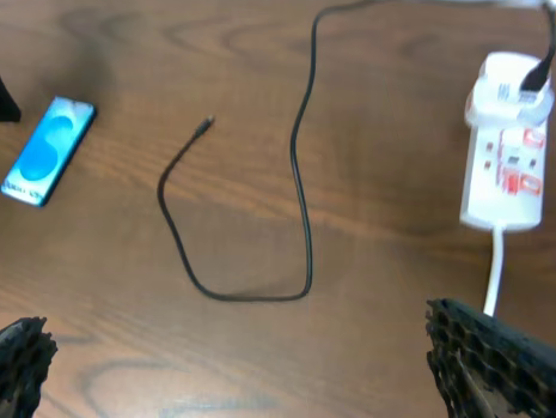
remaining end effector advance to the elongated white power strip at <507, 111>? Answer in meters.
0.309 meters forward.
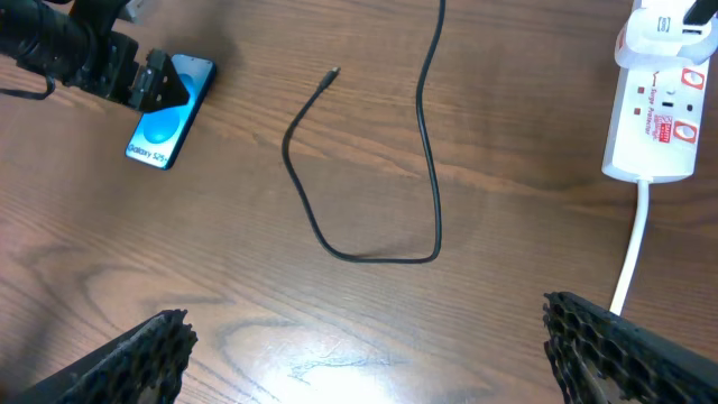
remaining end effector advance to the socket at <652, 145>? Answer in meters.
0.243 meters forward.
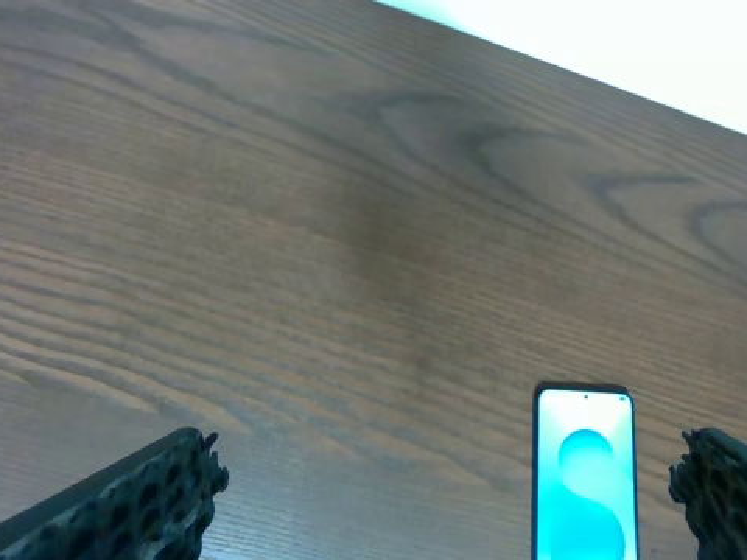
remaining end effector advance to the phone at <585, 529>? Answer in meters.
0.163 meters forward.
